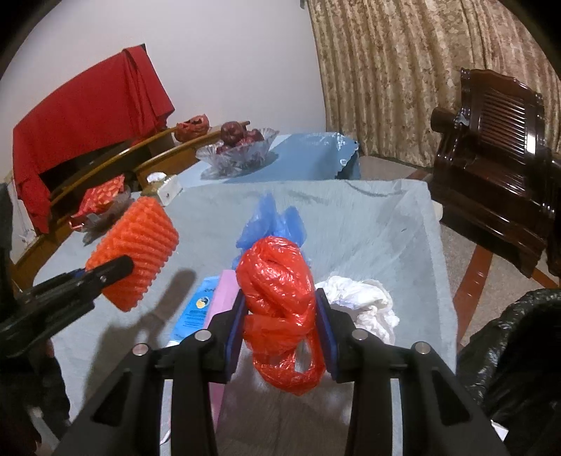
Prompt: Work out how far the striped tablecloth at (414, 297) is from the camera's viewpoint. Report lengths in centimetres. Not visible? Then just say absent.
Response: absent

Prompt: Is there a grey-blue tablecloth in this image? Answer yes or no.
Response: yes

